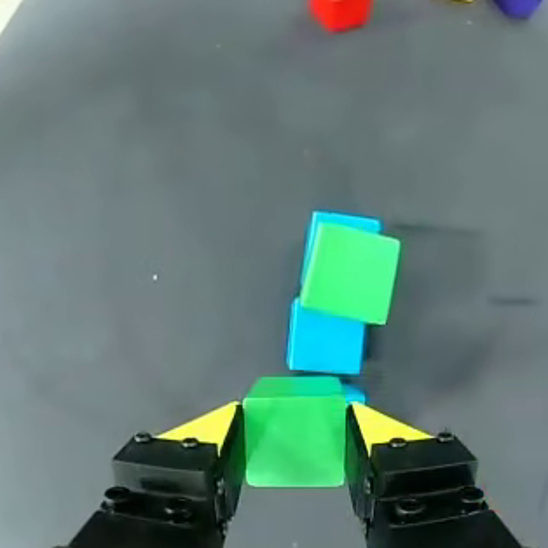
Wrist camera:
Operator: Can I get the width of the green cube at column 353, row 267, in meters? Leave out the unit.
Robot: 0.03
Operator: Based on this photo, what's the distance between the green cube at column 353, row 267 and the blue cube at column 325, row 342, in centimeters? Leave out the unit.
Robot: 4
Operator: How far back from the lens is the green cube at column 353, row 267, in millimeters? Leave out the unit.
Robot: 123
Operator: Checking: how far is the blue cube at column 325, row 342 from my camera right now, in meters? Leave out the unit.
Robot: 0.15
